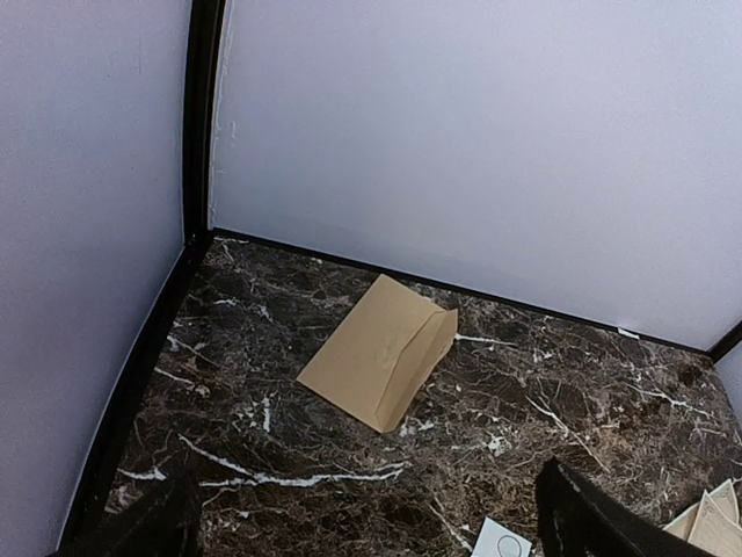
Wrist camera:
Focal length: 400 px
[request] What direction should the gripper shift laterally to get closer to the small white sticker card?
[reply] right
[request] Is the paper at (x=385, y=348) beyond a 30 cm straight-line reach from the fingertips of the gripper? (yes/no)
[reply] yes
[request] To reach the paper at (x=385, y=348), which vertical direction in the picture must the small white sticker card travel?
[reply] up
